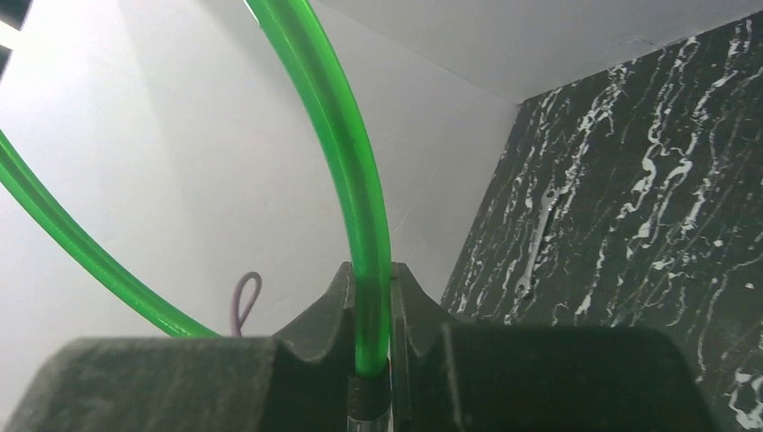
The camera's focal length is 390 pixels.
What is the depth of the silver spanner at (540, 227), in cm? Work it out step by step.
True size ≈ 17.6 cm
Opposite edges: (521, 294), (552, 188)
Apparent size = sqrt((552 - 521)^2 + (294 - 188)^2) = 110 px
Distance = focal length * true size / apparent size = 390 * 17.6 / 110 = 62.4 cm
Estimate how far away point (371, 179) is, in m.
0.108
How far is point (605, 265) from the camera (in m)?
0.466
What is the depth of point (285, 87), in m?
0.796
